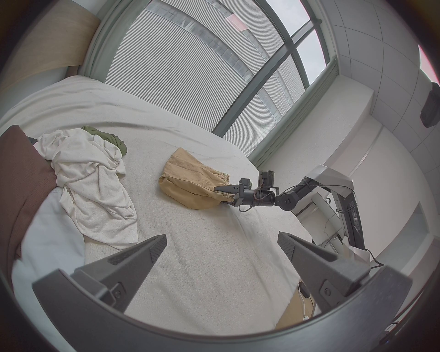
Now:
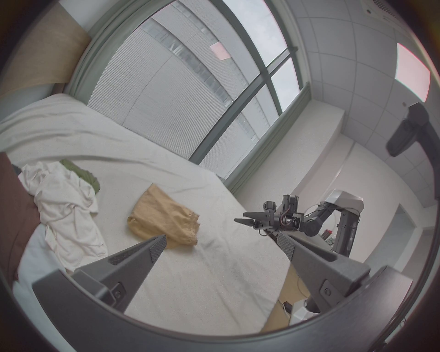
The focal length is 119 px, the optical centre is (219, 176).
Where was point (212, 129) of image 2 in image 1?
[235, 101]
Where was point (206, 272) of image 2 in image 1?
[239, 239]
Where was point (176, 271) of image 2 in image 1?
[210, 235]
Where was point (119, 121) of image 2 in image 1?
[139, 96]
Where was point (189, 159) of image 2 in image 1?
[212, 131]
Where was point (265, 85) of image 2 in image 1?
[290, 57]
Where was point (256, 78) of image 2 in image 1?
[278, 49]
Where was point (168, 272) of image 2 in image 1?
[201, 236]
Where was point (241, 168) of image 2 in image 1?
[264, 143]
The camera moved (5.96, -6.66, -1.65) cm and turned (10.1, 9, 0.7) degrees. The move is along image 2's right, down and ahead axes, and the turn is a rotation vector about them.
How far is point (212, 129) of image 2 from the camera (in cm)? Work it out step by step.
Same point in image 1: (235, 101)
Lens distortion: too large to triangulate
Depth ~ 148.8 cm
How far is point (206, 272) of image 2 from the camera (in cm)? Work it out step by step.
Same point in image 1: (239, 239)
Lens distortion: too large to triangulate
Depth ~ 33.9 cm
